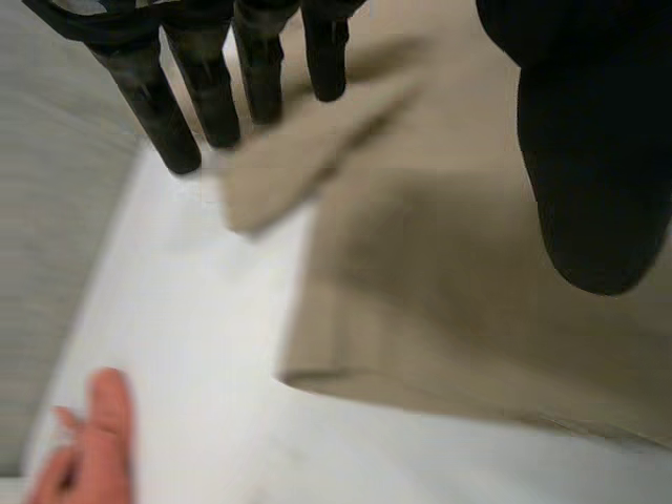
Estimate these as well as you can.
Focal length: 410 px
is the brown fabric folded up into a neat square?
No, it's spread out
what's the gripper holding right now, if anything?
Nothing clearly in its grip; it's over the brown fabric
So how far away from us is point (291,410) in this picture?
Approximately 27.7 cm.
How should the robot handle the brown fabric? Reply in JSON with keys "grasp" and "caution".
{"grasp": "pinch a single edge or corner between the fingertips", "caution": "lift slowly so it doesn't bunch up or drag"}
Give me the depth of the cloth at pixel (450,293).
Approximately 22.3 cm.
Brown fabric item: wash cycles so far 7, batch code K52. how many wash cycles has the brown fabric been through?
7 wash cycles
